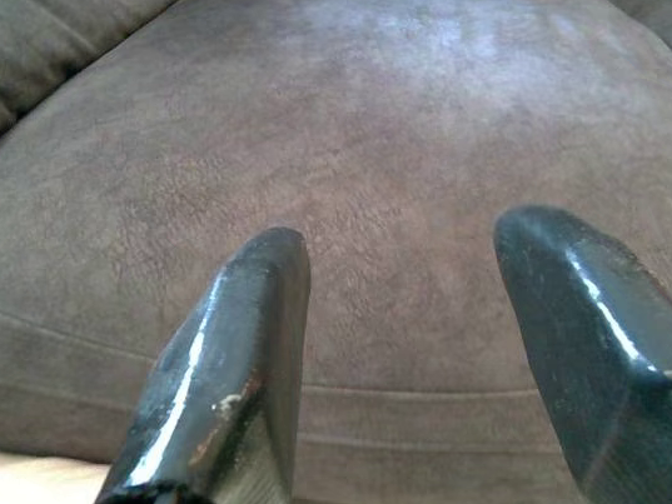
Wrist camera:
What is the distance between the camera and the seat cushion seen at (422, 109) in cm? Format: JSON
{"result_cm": 31.2}

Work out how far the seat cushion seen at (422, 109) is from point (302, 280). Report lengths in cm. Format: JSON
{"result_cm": 24.9}

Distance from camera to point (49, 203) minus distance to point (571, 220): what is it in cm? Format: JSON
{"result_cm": 20.7}

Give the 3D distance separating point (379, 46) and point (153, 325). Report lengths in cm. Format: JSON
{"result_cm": 25.0}

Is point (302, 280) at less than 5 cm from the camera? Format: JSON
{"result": false}

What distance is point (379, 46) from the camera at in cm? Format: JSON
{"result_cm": 36.7}

